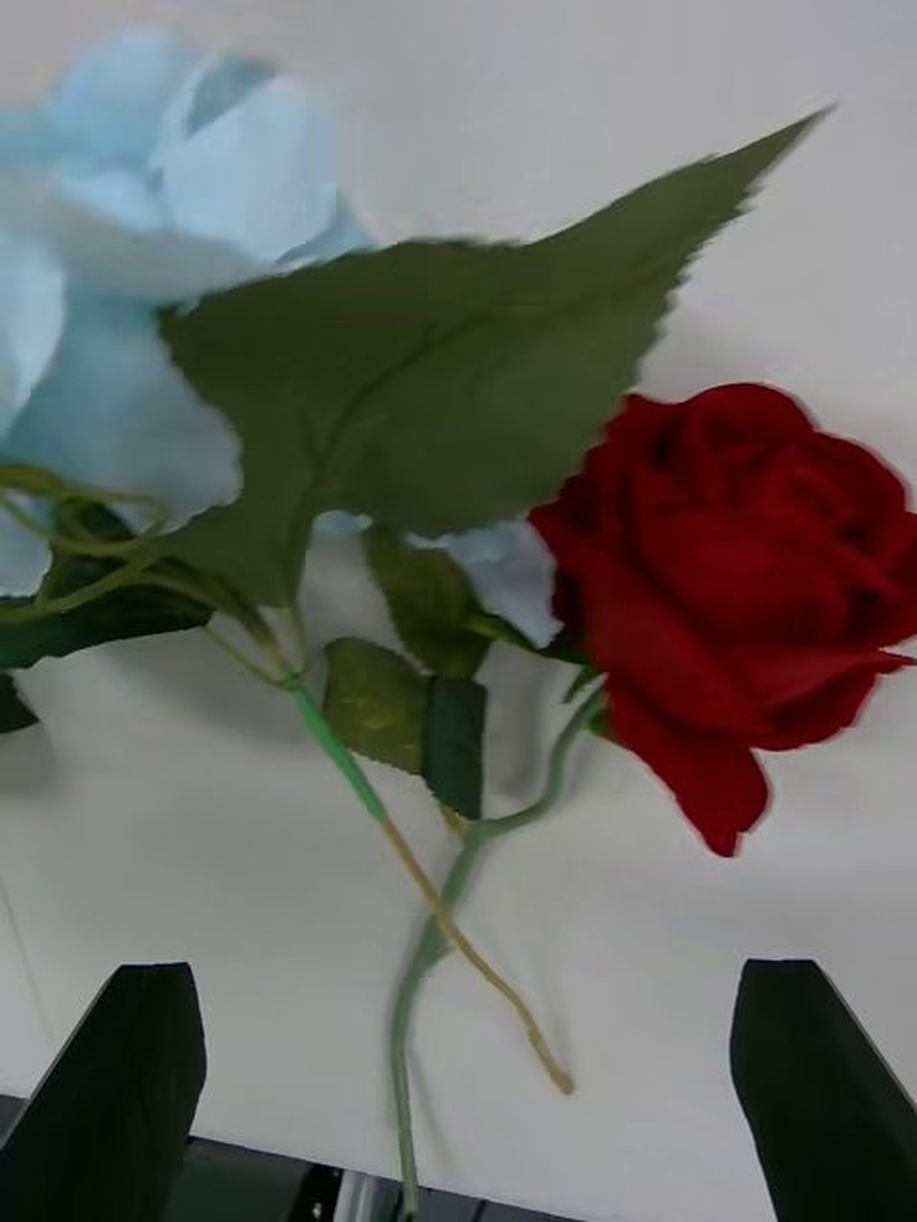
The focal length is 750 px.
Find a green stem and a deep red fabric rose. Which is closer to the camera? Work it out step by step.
Green stem: pixel (430, 944), depth ≈ 25.5 cm
Deep red fabric rose: pixel (721, 575), depth ≈ 12.9 cm
Depths: 12.9 < 25.5
Answer: deep red fabric rose
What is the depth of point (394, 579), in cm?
21.0
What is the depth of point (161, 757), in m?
0.256
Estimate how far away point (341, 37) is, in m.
0.171
